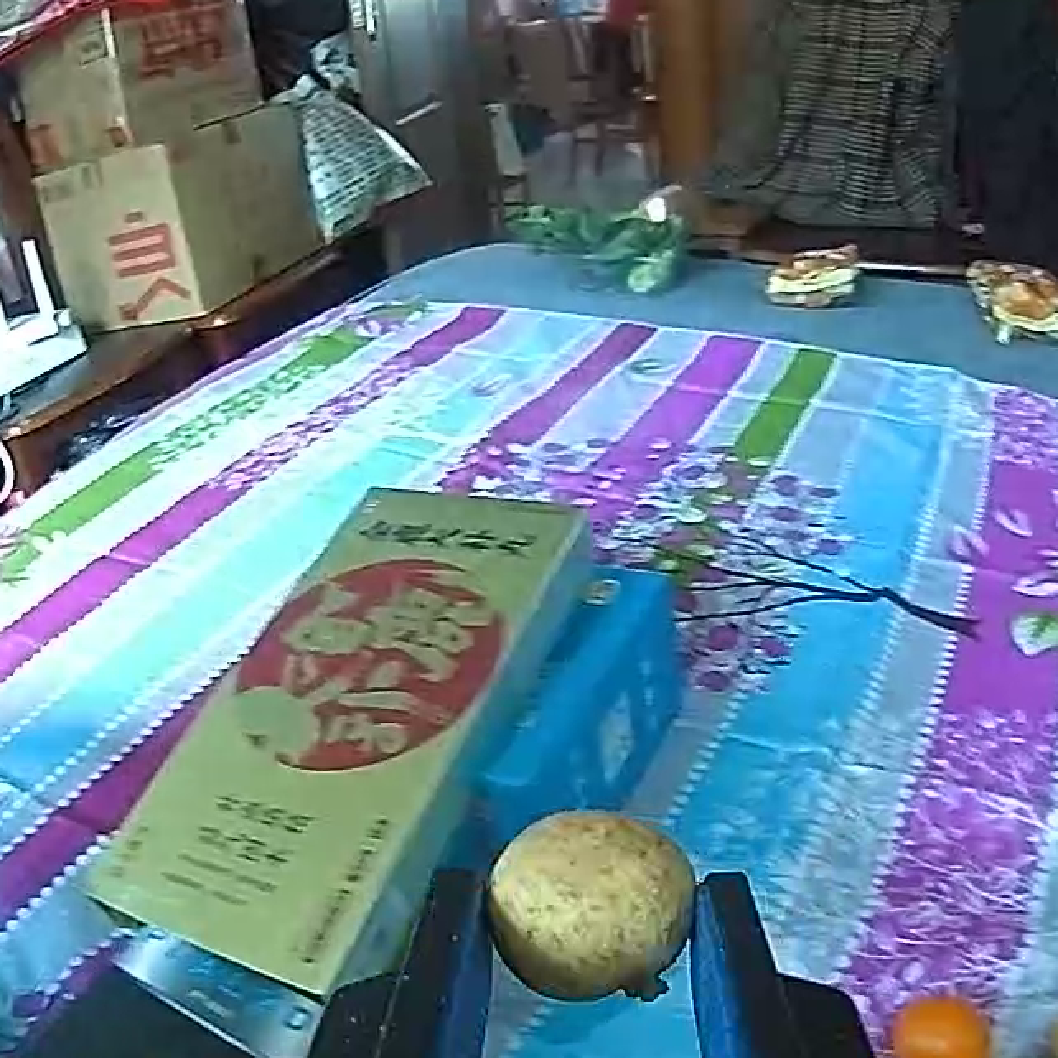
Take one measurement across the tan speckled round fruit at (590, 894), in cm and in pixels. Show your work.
True size ≈ 2.2 cm
Opposite edges: (590, 811), (590, 999)
Size in the image = 999 - 811 = 188 px
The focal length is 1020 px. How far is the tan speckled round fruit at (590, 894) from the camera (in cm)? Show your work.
Depth = focal length * true size / size in the image = 1020 * 2.2 / 188 = 11.9 cm
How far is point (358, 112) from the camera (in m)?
1.885
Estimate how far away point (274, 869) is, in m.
0.343
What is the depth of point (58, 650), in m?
0.629
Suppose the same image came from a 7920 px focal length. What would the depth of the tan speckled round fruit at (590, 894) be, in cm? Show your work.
Depth = focal length * true size / size in the image = 7920 * 2.2 / 188 = 92.7 cm
